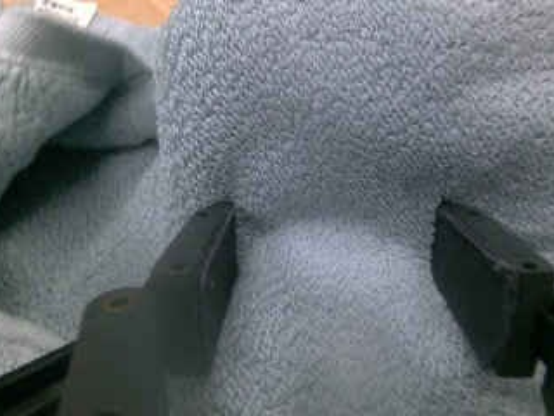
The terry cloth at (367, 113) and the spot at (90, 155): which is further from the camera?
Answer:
the spot at (90, 155)
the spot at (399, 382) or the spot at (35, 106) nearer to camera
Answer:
the spot at (399, 382)
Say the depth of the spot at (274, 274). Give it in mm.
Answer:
104 mm
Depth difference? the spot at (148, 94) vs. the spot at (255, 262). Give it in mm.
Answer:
54 mm
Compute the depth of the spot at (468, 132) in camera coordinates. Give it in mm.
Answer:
86 mm
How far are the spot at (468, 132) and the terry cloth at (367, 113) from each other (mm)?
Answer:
24 mm
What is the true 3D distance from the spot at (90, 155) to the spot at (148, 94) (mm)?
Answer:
35 mm
